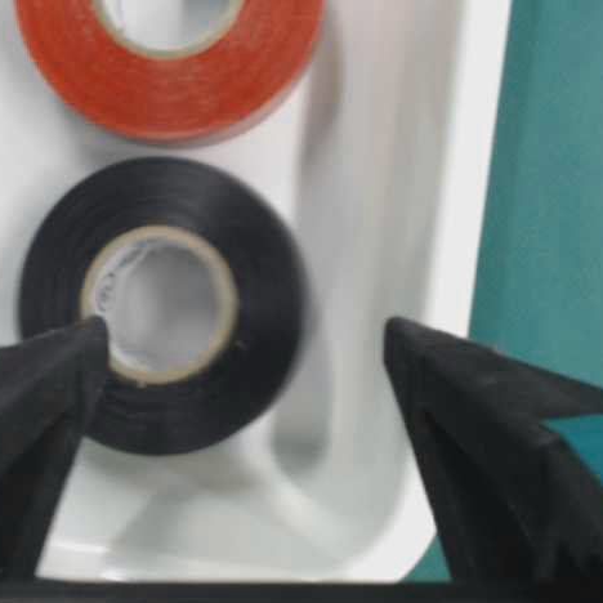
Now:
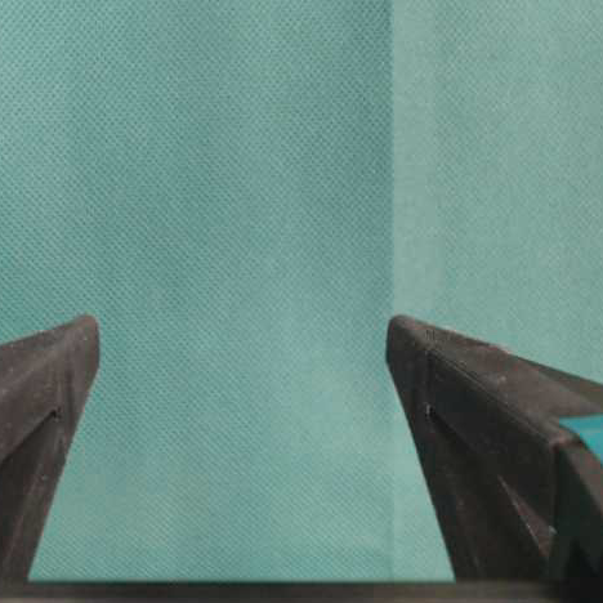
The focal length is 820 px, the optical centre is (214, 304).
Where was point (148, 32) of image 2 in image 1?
out of view
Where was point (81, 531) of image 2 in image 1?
out of view
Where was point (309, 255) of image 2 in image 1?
out of view
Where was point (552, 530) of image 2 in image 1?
on the gripper
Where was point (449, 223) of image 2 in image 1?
out of view
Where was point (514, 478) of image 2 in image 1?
on the gripper
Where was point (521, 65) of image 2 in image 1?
out of view
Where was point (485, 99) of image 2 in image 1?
out of view
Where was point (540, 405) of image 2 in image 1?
on the gripper
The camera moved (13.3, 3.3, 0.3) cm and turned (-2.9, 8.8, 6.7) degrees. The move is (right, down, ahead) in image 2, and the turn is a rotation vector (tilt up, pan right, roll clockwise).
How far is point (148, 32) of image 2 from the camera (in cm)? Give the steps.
In image 1: out of view, so can't triangulate
Depth by eye ~ 21.1 cm
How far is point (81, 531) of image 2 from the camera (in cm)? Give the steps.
In image 1: out of view, so can't triangulate
Depth by eye ~ 22.5 cm
